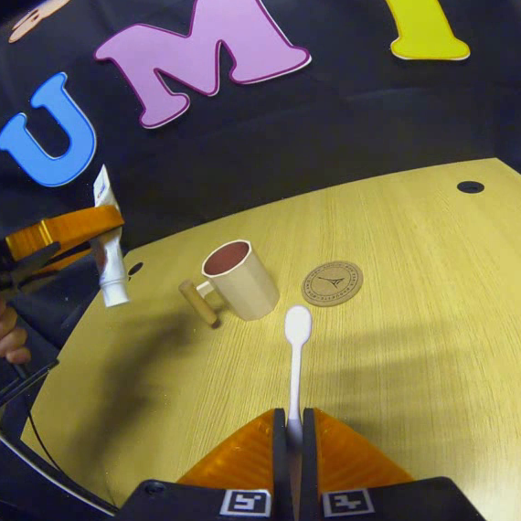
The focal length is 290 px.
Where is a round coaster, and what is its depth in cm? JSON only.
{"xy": [333, 282], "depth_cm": 41.7}
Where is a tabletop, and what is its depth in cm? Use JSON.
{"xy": [473, 342], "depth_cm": 25.8}
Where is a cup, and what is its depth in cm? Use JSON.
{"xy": [242, 280], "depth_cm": 37.6}
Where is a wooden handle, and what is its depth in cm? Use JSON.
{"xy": [199, 303], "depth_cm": 38.2}
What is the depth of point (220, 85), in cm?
42.4
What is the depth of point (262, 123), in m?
0.51
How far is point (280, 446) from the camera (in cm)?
10.2
